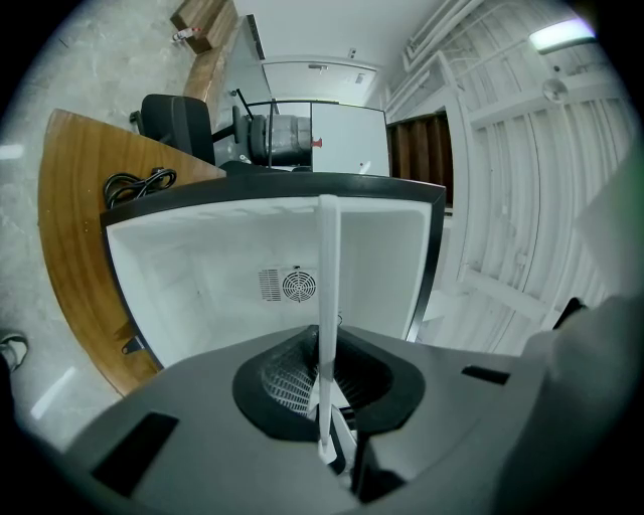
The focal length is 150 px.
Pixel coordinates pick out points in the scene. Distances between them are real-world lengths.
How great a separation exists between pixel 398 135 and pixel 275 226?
2.323m

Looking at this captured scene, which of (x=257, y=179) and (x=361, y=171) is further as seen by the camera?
(x=361, y=171)

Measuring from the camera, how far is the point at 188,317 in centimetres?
25.7

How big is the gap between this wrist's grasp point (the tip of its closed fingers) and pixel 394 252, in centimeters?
12.2

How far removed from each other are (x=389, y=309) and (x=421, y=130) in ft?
7.755

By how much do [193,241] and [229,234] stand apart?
0.084m

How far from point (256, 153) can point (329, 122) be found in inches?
36.62

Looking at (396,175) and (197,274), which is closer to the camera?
(197,274)

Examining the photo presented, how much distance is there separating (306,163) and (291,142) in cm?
35.2

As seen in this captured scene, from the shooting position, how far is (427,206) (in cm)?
12.9

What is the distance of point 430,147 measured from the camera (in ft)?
4.612

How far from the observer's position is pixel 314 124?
1277 mm

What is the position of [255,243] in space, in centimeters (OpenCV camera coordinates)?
(-15.0, -2.7, 31.5)

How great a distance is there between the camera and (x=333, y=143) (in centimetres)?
134.1

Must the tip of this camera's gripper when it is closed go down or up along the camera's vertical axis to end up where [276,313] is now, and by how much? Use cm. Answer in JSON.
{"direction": "down", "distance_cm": 9.5}

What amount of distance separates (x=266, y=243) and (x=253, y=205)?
0.210 meters

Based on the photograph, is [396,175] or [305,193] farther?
[396,175]

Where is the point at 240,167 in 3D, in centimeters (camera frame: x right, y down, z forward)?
(-49.7, -53.5, 77.3)

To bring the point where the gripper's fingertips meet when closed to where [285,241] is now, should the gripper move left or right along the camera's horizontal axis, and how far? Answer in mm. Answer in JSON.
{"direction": "left", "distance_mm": 91}

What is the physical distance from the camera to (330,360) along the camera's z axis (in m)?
0.085

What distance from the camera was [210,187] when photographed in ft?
0.346

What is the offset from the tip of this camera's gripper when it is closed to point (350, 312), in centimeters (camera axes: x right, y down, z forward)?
(5.9, 8.6, 25.0)

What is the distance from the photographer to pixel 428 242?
140 mm

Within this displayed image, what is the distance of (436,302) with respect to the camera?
1.389 meters

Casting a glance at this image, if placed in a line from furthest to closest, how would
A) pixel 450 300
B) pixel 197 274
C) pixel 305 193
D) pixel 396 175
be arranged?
pixel 396 175, pixel 450 300, pixel 197 274, pixel 305 193

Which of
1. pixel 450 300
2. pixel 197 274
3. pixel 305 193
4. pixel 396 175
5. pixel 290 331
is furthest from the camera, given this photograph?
pixel 396 175

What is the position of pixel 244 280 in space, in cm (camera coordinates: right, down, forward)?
(-19.0, 5.8, 33.5)
